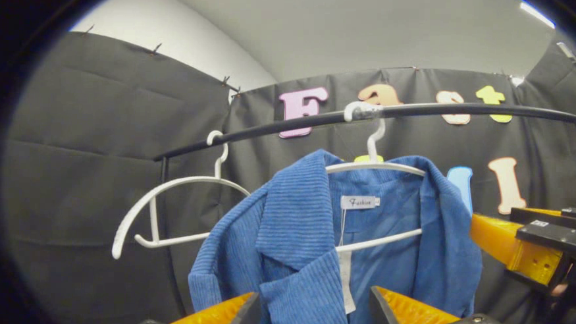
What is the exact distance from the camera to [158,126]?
917mm

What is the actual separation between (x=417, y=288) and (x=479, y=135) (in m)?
0.958

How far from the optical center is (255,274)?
16.3 centimetres

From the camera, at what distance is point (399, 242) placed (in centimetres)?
24.0

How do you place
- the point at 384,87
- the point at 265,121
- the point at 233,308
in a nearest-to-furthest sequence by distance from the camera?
the point at 233,308 < the point at 384,87 < the point at 265,121

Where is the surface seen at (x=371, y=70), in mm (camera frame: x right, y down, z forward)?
(461, -621, 1054)

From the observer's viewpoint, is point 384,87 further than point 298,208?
Yes

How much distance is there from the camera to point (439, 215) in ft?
0.705

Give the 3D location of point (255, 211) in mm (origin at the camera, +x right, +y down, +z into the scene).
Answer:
(-30, 50, 183)

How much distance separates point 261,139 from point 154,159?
0.715 metres

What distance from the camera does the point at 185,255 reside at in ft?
2.861

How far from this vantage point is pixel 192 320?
0.079 m

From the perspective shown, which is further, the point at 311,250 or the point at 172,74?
the point at 172,74

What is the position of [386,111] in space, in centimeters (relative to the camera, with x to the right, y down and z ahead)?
(12.8, -8.0, 25.2)

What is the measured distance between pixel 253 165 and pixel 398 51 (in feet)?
7.476

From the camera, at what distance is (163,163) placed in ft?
1.515

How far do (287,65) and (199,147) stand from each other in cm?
255.7

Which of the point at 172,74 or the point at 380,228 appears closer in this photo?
the point at 380,228

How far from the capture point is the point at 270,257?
0.161 m

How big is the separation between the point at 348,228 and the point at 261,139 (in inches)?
38.78

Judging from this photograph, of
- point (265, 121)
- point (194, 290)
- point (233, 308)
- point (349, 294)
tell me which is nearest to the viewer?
point (233, 308)

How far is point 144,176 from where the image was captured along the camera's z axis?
80.5 cm

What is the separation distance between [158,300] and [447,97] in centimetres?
186.7
